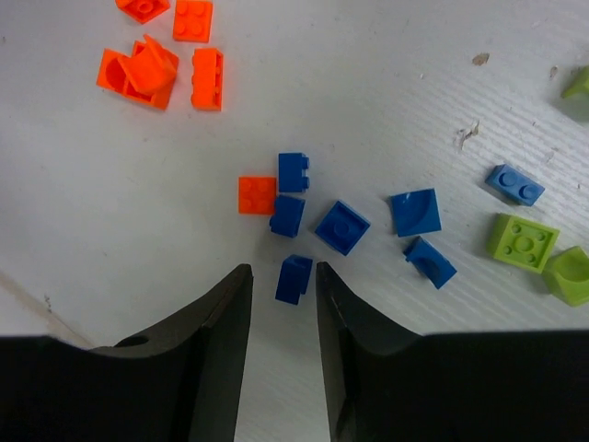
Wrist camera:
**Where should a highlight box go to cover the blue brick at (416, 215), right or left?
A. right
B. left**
A

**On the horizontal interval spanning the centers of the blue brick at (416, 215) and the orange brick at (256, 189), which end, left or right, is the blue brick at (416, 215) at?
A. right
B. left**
A

